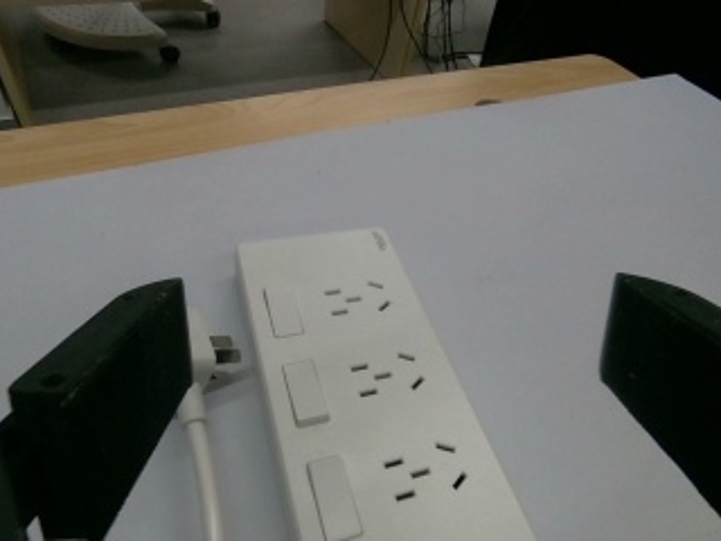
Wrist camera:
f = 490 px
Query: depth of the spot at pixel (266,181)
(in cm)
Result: Around 33.5 cm
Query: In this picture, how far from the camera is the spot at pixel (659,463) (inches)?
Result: Around 9.4 in
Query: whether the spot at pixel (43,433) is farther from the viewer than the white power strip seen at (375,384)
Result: No
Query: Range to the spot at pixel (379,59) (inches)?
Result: Around 67.3 in
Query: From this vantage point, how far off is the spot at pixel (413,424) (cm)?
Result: Around 20.5 cm
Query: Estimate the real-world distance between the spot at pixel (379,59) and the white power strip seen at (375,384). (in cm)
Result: Around 169.1 cm
